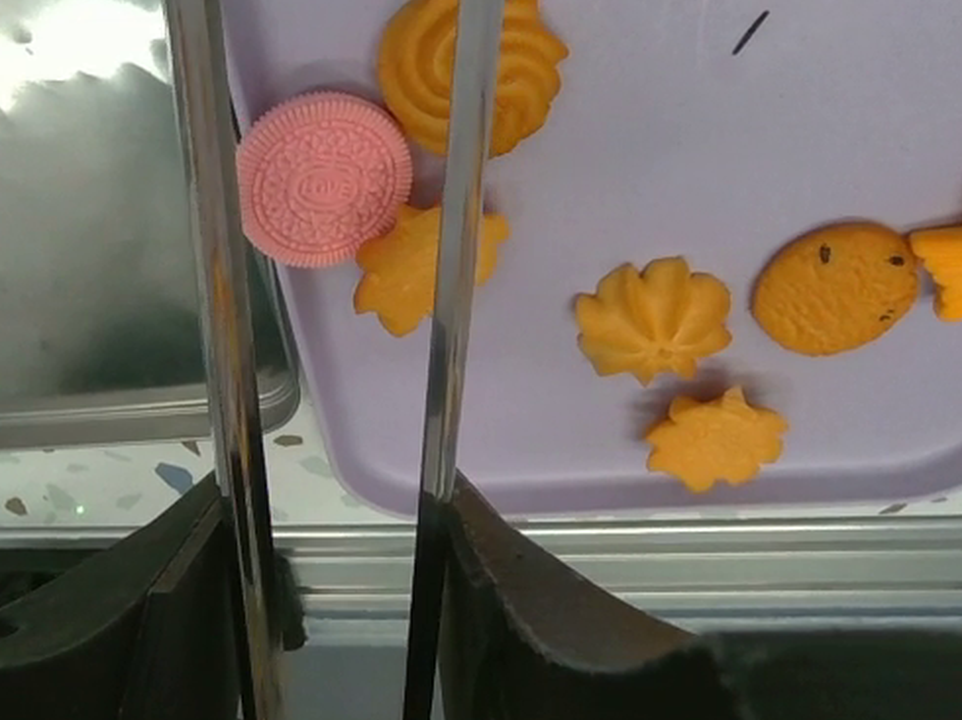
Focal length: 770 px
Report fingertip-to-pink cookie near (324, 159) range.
approx. 2.9 in

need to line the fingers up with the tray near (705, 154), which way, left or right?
right

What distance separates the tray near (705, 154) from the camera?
approx. 7.3 in

